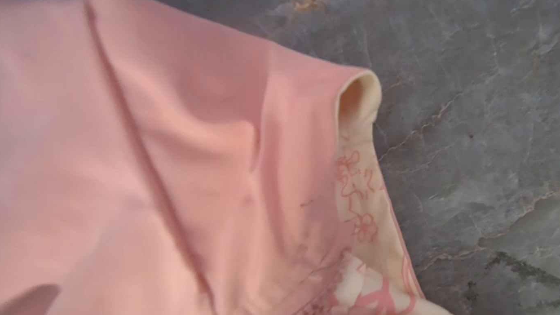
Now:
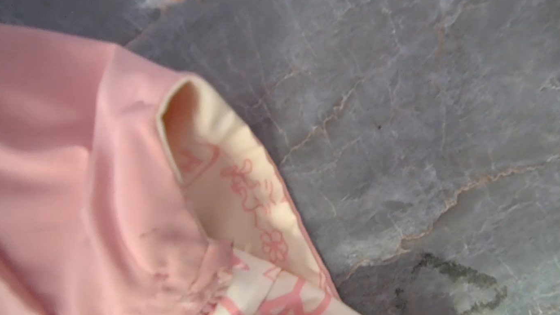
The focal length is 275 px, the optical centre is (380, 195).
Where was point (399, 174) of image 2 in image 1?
[484, 179]
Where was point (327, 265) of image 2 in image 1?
[410, 255]
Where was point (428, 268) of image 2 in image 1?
[501, 265]
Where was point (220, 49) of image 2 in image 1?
[336, 57]
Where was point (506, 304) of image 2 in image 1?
out of view
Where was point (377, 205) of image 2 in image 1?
[461, 205]
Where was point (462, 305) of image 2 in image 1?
[528, 301]
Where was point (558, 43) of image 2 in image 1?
out of view
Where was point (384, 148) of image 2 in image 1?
[474, 155]
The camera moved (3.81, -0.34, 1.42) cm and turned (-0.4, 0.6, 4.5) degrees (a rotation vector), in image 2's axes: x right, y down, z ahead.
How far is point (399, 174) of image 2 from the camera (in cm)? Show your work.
Same point in image 1: (484, 179)
Lens distortion: small
Corrected for the turn = (484, 179) rotated by (0.4, -0.6, -4.5) degrees = (479, 169)
Disparity in x = 479 − 399 = 80 px
Pixels from centre = 479 − 380 = 99 px
Depth = (focal length × move right − pixels from centre × move ahead) / disparity = (275 × 3.81 − 99 × 1.42) / 80 = (1047.75 − 140.58) / 80 = 907.17 / 80 = 11.3 cm
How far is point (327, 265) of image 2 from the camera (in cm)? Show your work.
Same point in image 1: (410, 255)
Lens distortion: small
Corrected for the turn = (410, 255) rotated by (0.4, -0.6, -4.5) degrees = (412, 251)
Disparity in x = 412 − 327 = 85 px
Pixels from centre = 412 − 380 = 32 px
Depth = (focal length × move right − pixels from centre × move ahead) / disparity = (275 × 3.81 − 32 × 1.42) / 85 = (1047.75 − 45.44) / 85 = 1002.31 / 85 = 11.8 cm
